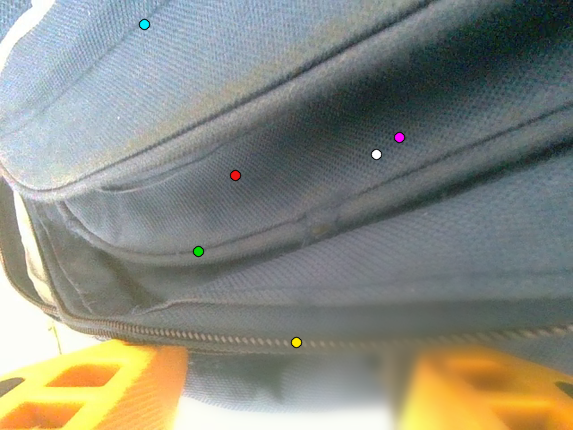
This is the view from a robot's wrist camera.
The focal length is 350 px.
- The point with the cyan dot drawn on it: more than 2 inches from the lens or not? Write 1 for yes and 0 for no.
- 1
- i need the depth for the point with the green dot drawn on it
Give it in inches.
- 3.6 inches
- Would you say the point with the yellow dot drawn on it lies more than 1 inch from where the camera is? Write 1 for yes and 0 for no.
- 1
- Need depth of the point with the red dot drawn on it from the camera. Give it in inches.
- 3.2 inches
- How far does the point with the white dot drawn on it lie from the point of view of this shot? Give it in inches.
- 2.7 inches
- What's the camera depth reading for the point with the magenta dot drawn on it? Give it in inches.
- 2.6 inches
